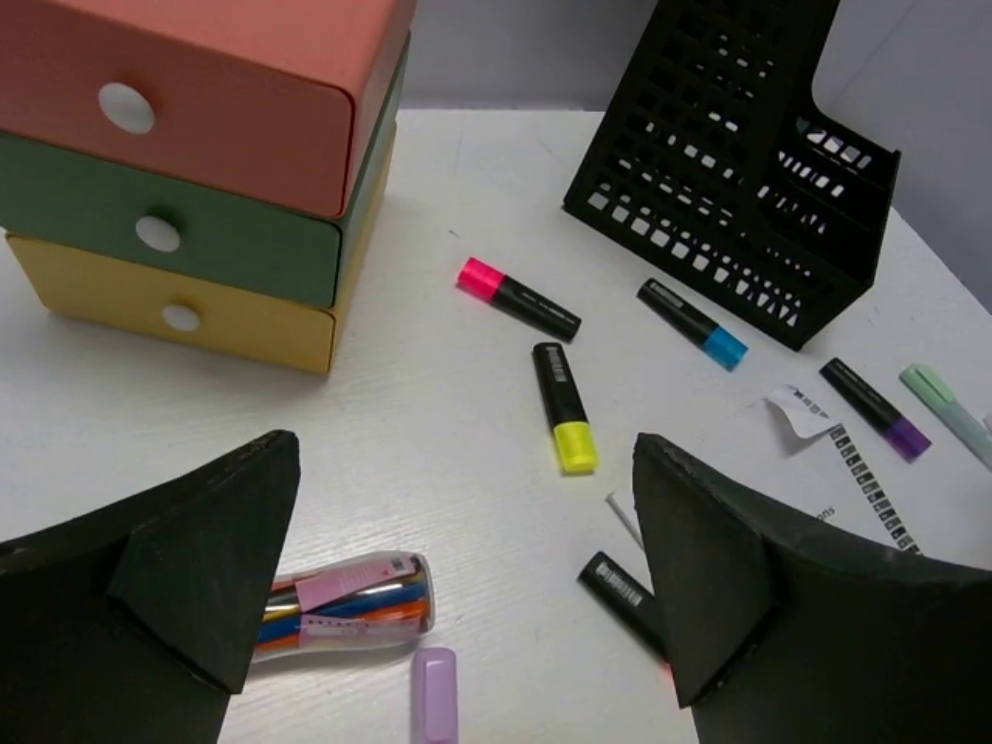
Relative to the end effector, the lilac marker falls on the left.
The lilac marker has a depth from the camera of 31.8 centimeters.
